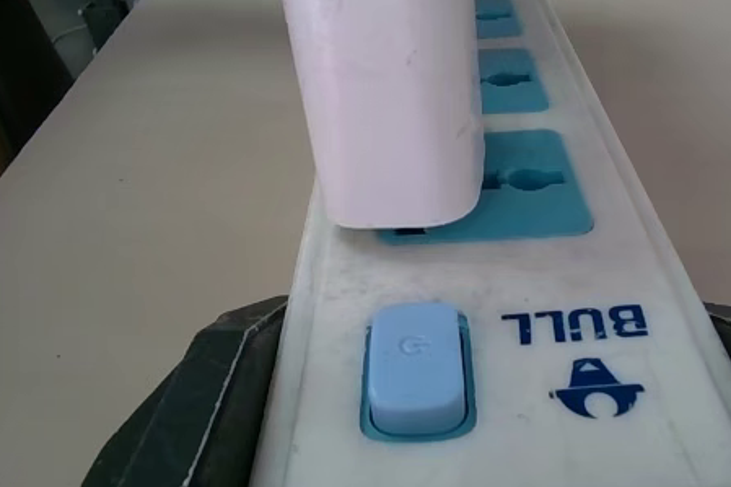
the switch at x=414, y=380 width estimate: 0.4 in.
line length the power strip at x=616, y=443 to the switch at x=414, y=380: 0.9 in.
